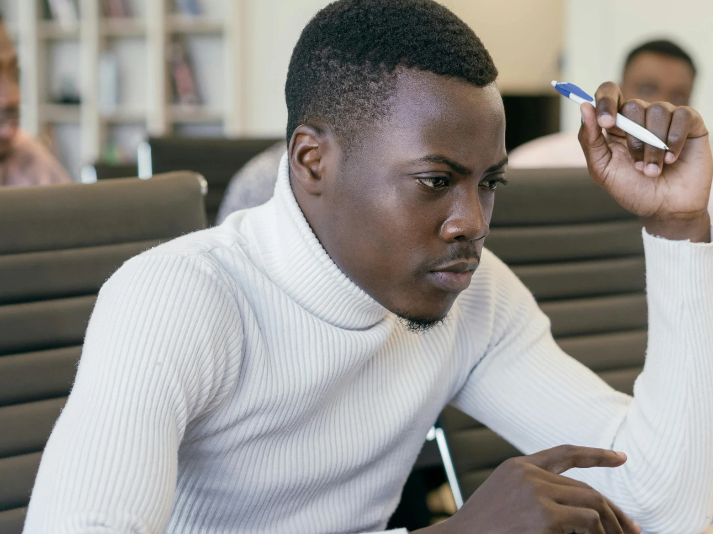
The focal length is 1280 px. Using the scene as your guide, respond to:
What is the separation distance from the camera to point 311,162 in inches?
45.6

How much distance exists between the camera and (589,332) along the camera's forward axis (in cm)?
190

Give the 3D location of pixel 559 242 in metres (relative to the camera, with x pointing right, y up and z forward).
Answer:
(0.30, 0.04, 1.90)

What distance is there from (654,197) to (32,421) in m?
0.69

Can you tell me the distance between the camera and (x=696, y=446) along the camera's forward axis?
124 centimetres

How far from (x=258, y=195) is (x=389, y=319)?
1.45 metres

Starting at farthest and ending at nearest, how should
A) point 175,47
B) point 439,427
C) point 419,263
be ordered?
point 175,47 > point 439,427 > point 419,263

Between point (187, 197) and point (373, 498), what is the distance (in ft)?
1.67

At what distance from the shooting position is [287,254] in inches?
45.5

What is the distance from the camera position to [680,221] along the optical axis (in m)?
1.26

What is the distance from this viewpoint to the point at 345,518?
124 centimetres

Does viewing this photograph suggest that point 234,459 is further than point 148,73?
No

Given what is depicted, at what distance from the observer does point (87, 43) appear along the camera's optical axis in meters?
6.80

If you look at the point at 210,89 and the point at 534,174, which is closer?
the point at 534,174

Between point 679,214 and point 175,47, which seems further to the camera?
point 175,47

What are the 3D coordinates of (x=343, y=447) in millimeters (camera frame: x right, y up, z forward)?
(-12, -170, 1205)

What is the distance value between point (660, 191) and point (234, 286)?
17.2 inches

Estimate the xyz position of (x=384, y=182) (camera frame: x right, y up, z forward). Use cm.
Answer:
(2, 7, 109)

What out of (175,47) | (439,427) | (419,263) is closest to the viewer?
(419,263)

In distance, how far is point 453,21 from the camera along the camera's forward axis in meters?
1.15

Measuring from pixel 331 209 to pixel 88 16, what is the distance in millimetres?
5888

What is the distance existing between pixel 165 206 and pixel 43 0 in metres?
5.74

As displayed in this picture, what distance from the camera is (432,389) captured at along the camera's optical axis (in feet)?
4.17
